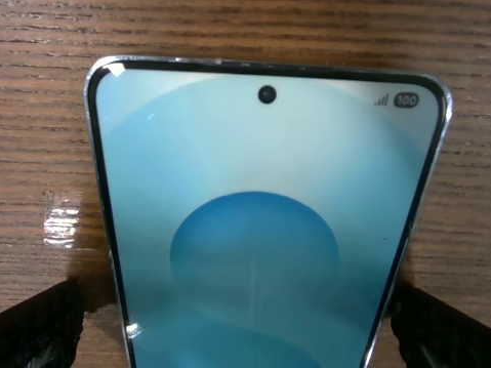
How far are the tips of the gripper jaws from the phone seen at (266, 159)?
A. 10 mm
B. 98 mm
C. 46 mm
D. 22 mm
C.
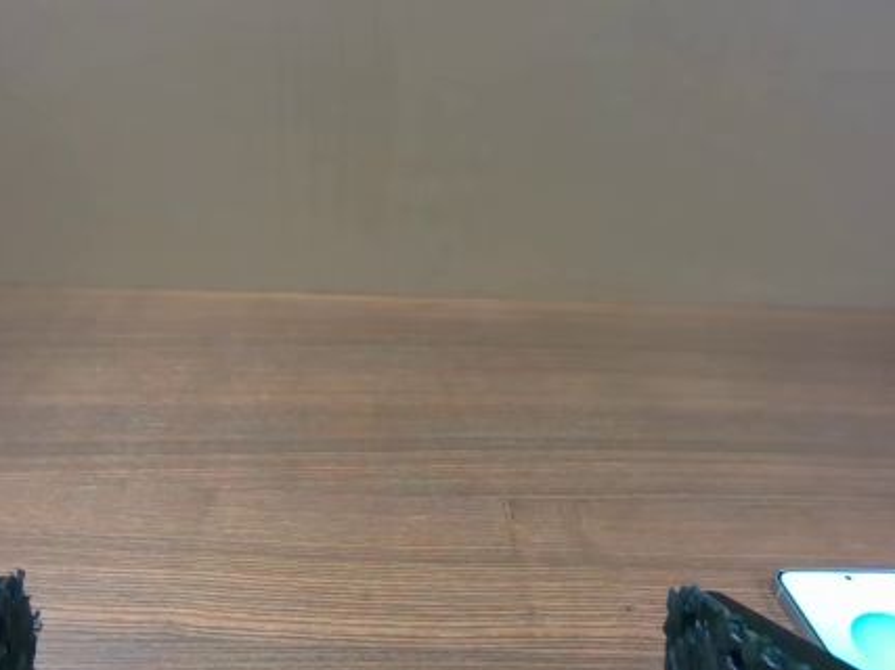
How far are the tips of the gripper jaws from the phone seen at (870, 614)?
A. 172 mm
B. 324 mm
B.
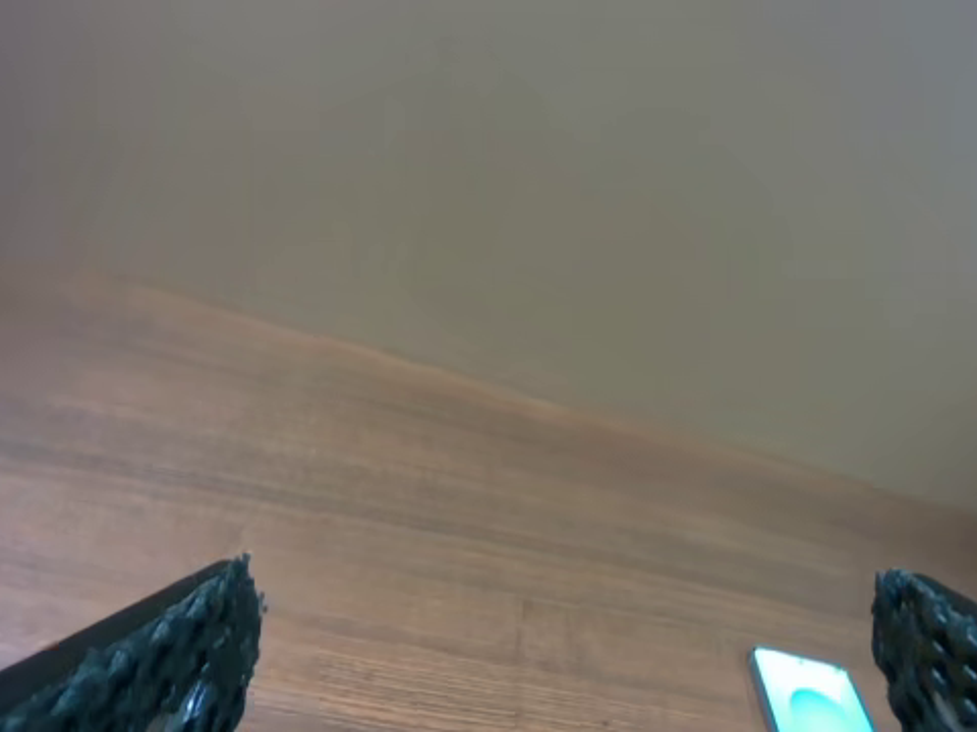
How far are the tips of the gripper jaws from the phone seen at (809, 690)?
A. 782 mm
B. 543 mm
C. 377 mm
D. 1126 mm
C.
